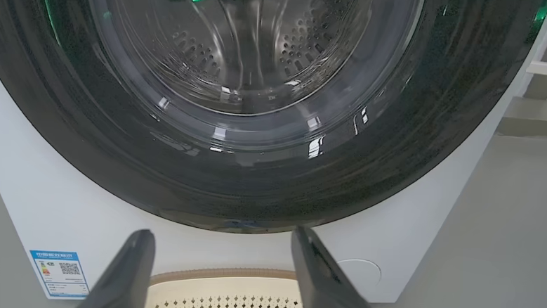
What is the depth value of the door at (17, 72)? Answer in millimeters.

That's 279mm.

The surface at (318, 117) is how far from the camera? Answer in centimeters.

The depth is 39.8cm.

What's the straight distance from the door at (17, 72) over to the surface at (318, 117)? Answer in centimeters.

About 29.8cm, straight-line.

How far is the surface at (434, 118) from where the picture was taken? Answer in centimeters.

The camera is 34.7cm from the surface at (434, 118).

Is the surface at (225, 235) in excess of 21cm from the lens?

Yep.

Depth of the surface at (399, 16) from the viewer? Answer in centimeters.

It's roughly 33.6cm from the lens.

